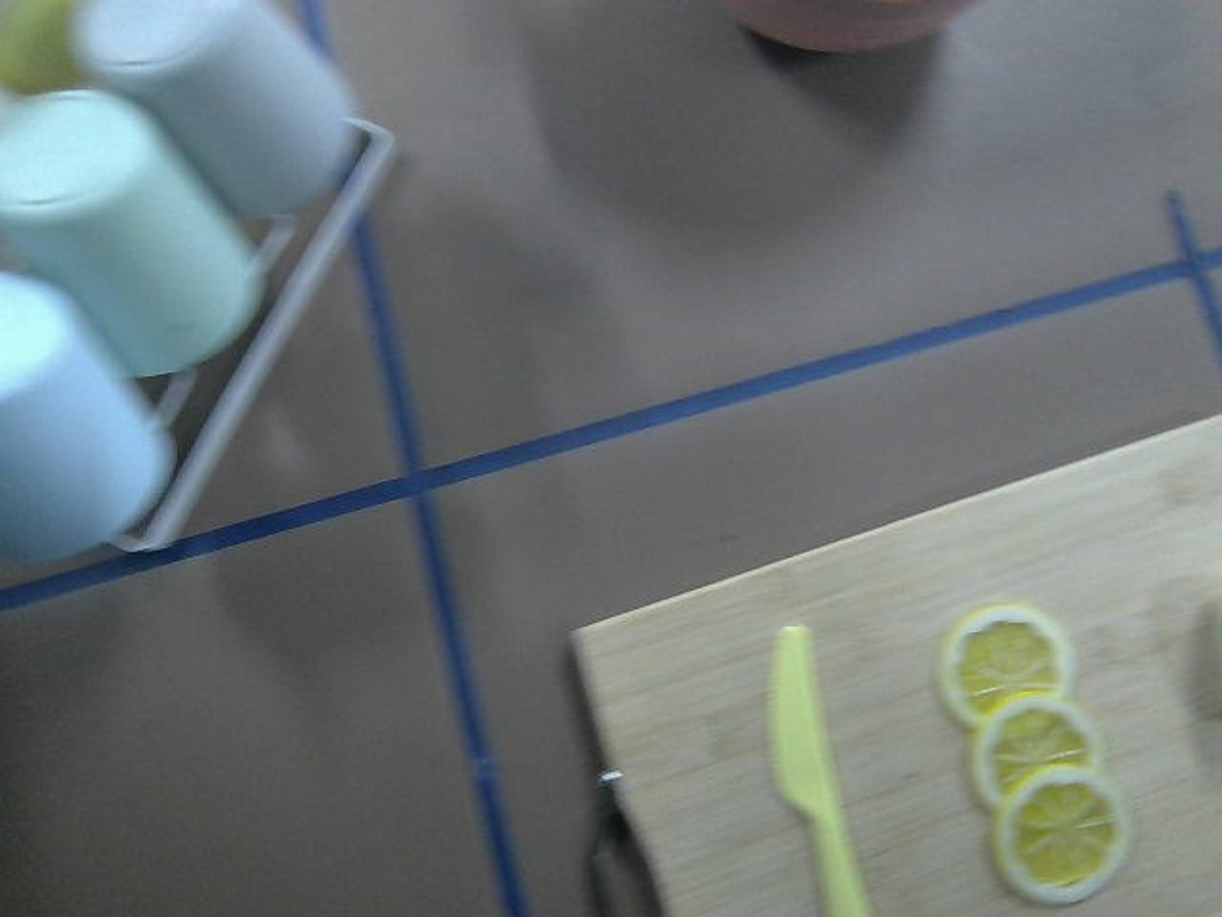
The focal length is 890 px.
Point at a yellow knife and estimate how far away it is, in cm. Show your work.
Pixel: (804, 765)
Edge pixels: (776, 782), (835, 769)
Apparent span = sqrt((835 - 776)^2 + (782 - 769)^2) = 60 px
Actual span: about 2.7 cm
Distance = focal length * actual span / apparent span = 890 * 2.7 / 60 = 40.0 cm
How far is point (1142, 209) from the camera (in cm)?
45.3
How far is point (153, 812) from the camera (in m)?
0.40
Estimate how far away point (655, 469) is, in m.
0.43
